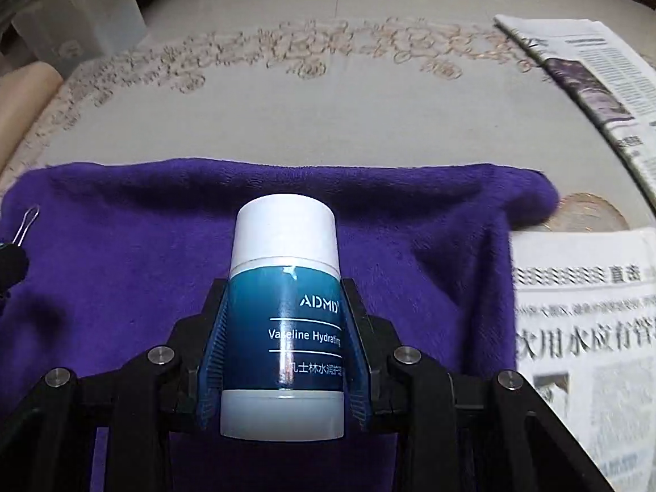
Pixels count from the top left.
**Question:** Using the wrist camera's axes, express the position of the smooth white-and-teal cylindrical bottle near (284, 313) relative to the white cap near (278, 226) as left/right, up/down and forward/back distances.
**Answer:** 0.2 centimetres right; 2.3 centimetres down; 1.8 centimetres back

**Question:** What horizontal direction, left or right, takes the purple towel near (126, 247) to the white cap near (278, 226) in this picture?
**Answer:** right

**Question:** Please say whether the smooth white-and-teal cylindrical bottle is narrow enough for gripper fingers that open to 6 centimetres. Reply YES or NO.
**Answer:** YES

**Question:** Is the smooth white-and-teal cylindrical bottle positioned nearer to the camera than the purple towel near (126, 247), or farther away from it? Answer with closer or farther.
**Answer:** closer

